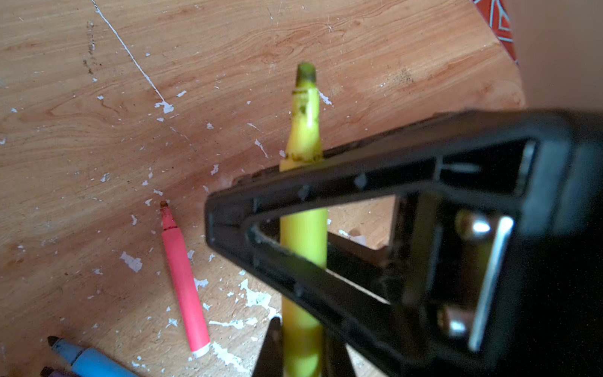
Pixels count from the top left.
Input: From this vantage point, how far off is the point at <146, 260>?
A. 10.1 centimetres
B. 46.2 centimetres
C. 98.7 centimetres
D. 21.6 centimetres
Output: D
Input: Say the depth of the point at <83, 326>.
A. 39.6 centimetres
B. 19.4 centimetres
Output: B
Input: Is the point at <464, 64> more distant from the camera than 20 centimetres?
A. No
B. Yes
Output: B
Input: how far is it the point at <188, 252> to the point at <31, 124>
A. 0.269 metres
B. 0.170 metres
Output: B
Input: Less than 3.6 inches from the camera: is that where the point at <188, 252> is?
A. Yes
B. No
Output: B
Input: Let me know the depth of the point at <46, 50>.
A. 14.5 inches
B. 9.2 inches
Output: B
